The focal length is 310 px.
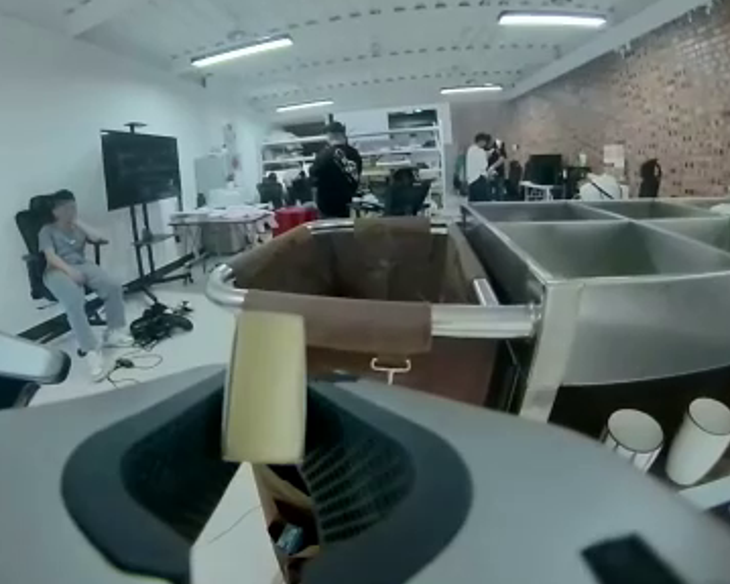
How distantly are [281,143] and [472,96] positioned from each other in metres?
3.16

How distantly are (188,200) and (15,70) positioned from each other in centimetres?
257.8

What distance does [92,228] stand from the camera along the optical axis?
72.35 inches

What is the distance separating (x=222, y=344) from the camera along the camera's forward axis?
2.22 m

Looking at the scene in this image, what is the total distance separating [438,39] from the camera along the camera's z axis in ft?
10.79

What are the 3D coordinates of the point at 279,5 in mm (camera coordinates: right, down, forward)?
(-682, -2869, 2162)

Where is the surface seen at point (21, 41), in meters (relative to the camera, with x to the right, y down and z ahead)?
(-2.794, -1.996, 0.922)

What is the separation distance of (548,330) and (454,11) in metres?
3.98

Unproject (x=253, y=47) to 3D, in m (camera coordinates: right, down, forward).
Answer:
(-1.071, -2.606, 2.459)

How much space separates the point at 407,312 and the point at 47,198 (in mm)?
2841

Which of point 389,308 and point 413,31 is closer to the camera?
point 389,308

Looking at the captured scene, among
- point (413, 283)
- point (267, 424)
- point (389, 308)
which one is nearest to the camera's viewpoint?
point (267, 424)

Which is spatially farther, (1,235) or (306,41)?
(306,41)

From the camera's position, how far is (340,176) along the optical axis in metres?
2.61

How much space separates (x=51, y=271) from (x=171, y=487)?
2626 millimetres

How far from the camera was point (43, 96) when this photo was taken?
4.314 feet

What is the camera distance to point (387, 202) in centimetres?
261.0

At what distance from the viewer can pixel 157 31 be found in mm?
1993

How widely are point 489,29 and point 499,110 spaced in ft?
4.58

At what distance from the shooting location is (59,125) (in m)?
1.55

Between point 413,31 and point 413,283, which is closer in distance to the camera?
point 413,283

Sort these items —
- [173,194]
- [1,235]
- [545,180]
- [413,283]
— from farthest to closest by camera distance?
[545,180]
[173,194]
[1,235]
[413,283]

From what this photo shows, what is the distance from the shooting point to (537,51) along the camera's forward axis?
3.46 metres
